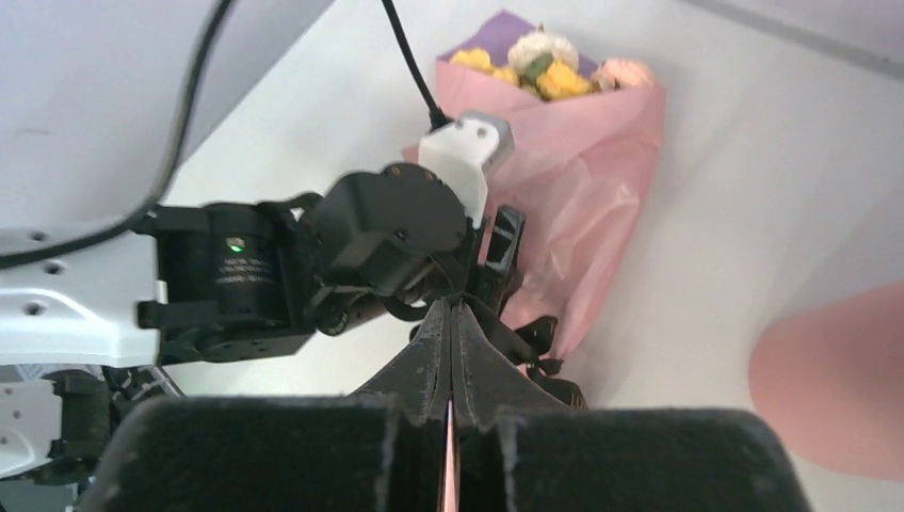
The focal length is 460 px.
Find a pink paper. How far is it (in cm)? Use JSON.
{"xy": [826, 360], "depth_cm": 28.2}
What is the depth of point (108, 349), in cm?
19.8
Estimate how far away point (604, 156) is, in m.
0.403
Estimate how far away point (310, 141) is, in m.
0.580
